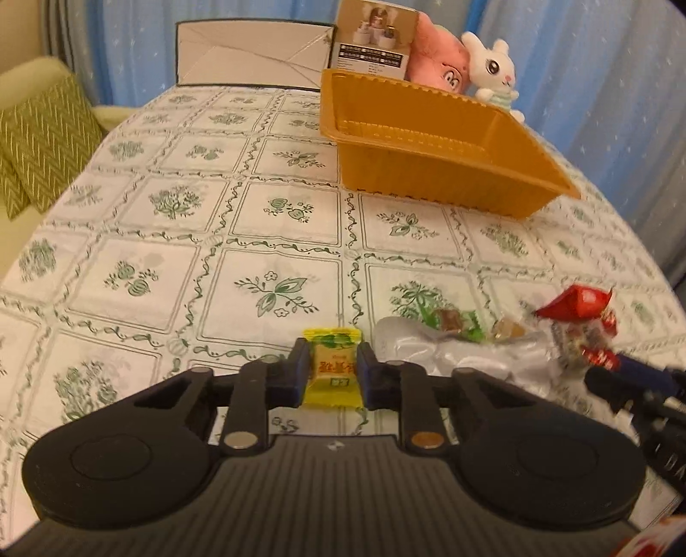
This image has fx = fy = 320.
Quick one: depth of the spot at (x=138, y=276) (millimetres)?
about 188 mm
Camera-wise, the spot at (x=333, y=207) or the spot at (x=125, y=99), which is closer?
the spot at (x=333, y=207)
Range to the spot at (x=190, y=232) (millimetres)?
about 224 mm
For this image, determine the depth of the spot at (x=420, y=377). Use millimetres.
about 90 mm
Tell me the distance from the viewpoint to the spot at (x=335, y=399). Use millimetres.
about 144 mm
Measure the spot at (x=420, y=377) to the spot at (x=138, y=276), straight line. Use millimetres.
about 189 mm
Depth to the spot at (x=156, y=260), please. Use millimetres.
about 200 mm
